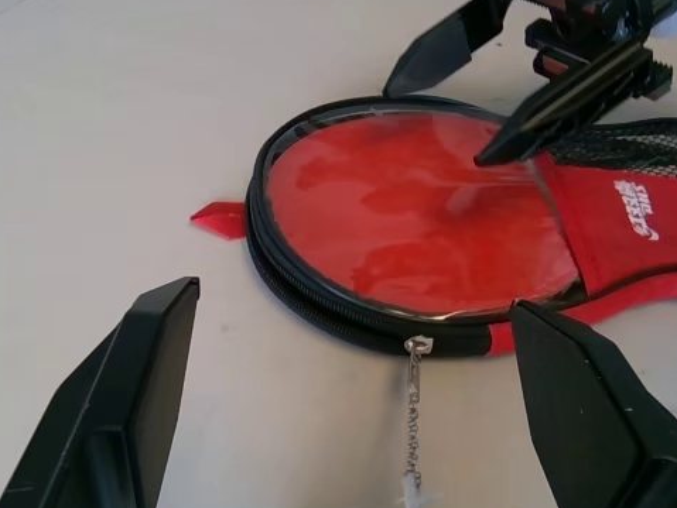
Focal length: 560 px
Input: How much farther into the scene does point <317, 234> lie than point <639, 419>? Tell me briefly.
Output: Something like 19.2 cm.
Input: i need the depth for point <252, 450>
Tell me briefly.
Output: Roughly 21.2 cm from the viewpoint.
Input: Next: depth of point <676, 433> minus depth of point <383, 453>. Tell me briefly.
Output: Looks like -12.9 cm.
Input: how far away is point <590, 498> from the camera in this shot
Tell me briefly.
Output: Depth: 9.0 cm.
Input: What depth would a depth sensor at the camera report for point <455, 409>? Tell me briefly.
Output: It's roughly 22.3 cm from the lens.
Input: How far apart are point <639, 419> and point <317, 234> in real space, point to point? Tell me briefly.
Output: That's roughly 20.3 cm.
